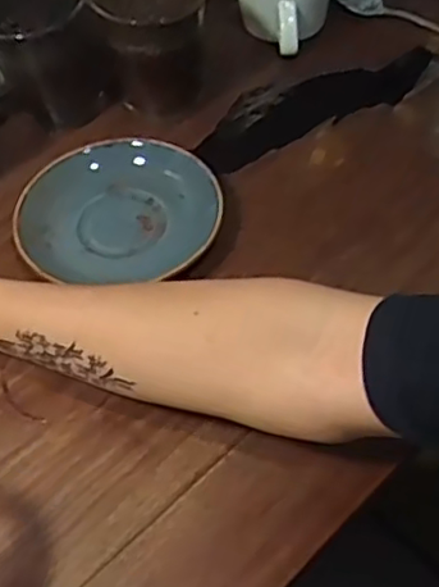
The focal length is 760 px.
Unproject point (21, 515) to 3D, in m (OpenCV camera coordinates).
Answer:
(-0.110, 0.124, 0.428)

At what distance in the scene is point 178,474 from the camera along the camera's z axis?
43.6 centimetres

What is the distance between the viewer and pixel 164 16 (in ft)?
1.784

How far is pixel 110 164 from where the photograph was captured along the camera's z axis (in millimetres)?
561

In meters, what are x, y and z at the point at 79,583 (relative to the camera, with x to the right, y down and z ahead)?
(-0.073, 0.152, 0.401)

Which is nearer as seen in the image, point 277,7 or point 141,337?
point 141,337

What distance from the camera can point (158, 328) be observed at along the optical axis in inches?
15.54

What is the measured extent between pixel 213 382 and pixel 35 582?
14.3cm

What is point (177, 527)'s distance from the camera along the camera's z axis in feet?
1.373

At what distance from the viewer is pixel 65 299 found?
0.420m

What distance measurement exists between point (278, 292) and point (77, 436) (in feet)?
0.522

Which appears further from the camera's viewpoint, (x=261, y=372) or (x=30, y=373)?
(x=30, y=373)

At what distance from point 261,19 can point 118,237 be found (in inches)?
10.17

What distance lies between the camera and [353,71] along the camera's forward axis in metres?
0.639

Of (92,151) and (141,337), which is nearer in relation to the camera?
(141,337)

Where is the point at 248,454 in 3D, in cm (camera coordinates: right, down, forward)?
(1.7, 9.3, 43.8)

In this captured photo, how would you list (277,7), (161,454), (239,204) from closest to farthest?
(161,454), (239,204), (277,7)

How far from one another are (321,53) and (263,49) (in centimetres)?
5.5

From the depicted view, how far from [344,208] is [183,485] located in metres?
0.233

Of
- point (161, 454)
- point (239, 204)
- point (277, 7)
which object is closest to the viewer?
point (161, 454)

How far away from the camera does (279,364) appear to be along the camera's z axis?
36.8cm

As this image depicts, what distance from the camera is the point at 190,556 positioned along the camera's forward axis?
1.340 feet

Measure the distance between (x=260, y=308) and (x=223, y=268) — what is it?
0.149 metres
